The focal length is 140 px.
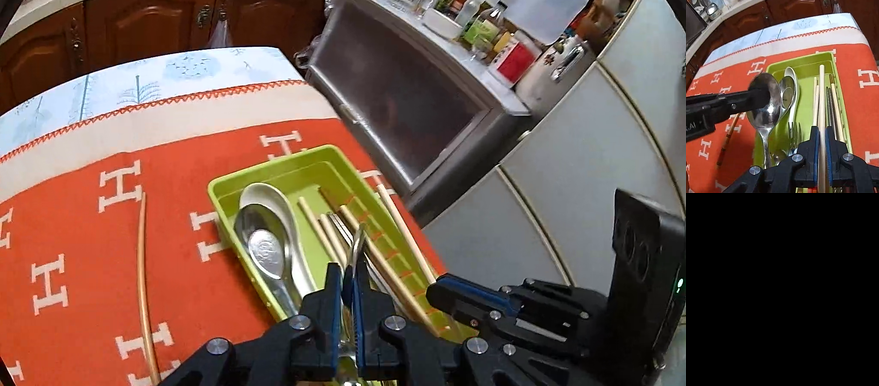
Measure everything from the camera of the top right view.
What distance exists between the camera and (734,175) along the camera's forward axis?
20.5 cm

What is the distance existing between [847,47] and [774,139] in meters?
0.240

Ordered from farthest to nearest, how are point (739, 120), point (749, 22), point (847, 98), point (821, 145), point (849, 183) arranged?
point (749, 22), point (739, 120), point (847, 98), point (821, 145), point (849, 183)

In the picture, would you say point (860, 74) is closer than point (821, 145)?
No

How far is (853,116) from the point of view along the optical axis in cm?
17.8

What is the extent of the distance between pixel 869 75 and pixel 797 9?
2.268 ft

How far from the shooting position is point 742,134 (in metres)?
0.244

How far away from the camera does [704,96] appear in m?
0.156

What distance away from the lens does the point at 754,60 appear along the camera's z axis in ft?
1.214

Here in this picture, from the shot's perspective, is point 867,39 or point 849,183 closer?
point 849,183

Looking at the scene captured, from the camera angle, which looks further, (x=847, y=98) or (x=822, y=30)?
(x=822, y=30)

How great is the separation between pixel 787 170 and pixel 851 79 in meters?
0.200

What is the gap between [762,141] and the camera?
0.177m

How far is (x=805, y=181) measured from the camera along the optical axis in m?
0.065

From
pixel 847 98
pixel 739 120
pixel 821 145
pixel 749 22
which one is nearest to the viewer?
pixel 821 145

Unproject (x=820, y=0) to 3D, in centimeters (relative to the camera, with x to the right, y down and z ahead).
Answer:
(17.6, -54.9, 61.6)

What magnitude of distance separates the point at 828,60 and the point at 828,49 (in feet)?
0.250

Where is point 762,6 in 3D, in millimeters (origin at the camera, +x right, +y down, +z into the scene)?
(-160, -533, 704)

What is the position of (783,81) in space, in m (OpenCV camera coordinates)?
(0.002, -0.025, 0.237)

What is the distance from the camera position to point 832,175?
0.065m

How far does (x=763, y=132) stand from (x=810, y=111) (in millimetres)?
90

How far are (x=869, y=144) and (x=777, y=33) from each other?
0.421 metres

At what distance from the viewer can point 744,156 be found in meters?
0.218
